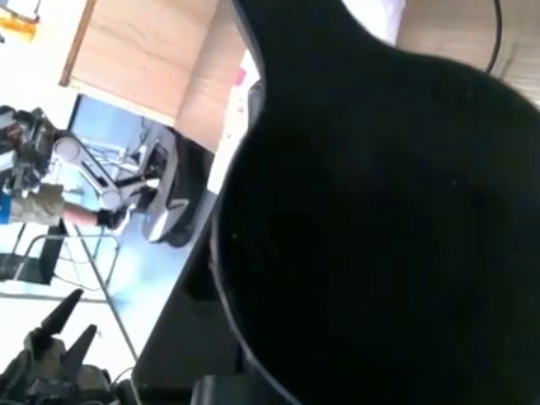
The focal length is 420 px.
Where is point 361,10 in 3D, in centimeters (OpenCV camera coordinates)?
(11.0, -23.1, 48.9)

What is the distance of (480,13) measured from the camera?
433 millimetres

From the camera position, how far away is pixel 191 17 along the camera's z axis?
94.5 cm

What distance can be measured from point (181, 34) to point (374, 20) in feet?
1.947

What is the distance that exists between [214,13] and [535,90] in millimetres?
778

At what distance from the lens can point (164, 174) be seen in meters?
2.348

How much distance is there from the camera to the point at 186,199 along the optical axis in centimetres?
229.7

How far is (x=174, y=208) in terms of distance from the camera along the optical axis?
7.474 feet

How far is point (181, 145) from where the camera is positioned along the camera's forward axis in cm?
229.4

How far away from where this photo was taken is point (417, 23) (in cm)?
49.7

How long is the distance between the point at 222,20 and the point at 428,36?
56.5cm

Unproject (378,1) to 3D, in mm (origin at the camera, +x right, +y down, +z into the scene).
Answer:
(129, -240, 484)

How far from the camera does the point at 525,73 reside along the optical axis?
0.381 metres

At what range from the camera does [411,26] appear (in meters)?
0.506

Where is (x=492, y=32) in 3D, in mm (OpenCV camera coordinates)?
(231, -177, 416)

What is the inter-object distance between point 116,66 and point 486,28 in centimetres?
75.8
